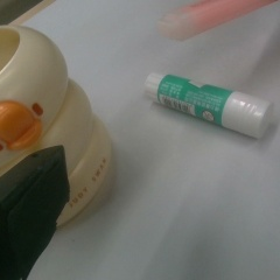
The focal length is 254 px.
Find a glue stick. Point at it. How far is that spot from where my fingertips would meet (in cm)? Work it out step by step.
Where the fingertips would meet: pixel (175, 157), depth: about 11.4 cm
Glue stick: pixel (210, 104), depth: about 17.4 cm
Ahead = object depth - fingertip depth = 17.4 - 11.4 = 6.0 cm
Right of the fingertips: about 2.9 cm
Down from the fingertips: about -3.2 cm
Total distance = sqrt(ahead^2 + right^2 + down^2) = sqrt(6.0^2 + 2.9^2 + (-3.2)^2) = 7.4 cm
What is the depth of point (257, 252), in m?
0.133
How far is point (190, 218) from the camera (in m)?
0.152
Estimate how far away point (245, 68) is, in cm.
22.1
